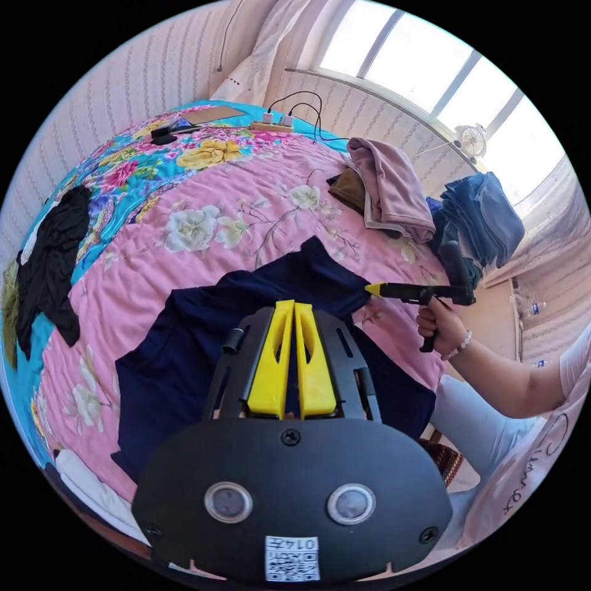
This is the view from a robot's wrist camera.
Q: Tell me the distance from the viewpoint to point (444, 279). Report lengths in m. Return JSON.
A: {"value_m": 0.434}
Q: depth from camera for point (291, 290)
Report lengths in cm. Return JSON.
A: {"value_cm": 28.6}
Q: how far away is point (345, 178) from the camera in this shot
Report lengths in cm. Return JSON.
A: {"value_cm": 40.3}
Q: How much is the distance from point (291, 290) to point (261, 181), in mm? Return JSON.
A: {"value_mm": 307}
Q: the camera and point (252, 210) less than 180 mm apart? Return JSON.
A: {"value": false}
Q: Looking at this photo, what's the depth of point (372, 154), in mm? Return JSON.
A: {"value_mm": 350}
